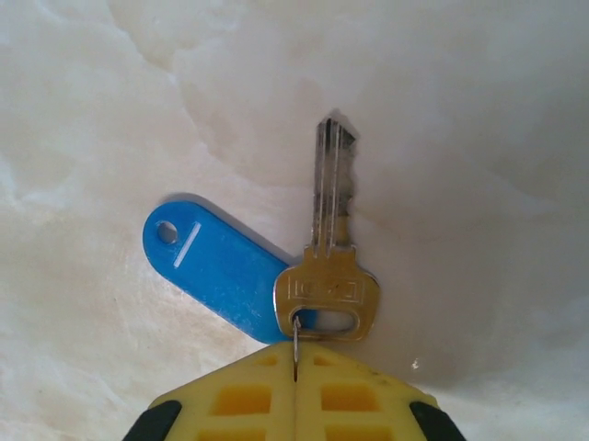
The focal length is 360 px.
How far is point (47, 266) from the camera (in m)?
0.109
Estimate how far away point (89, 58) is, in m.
0.084
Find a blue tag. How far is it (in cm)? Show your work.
Location: (201, 253)
Edge pixels: (151, 215), (272, 299)
Span in pixels = sqrt((272 - 151)^2 + (299 - 215)^2) = 147 px
True span: about 3.8 cm
Distance = focal length * true span / span in pixels = 360 * 3.8 / 147 = 9.3 cm
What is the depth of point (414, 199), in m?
0.076
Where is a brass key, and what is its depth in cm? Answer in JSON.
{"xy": [328, 282], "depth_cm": 8.6}
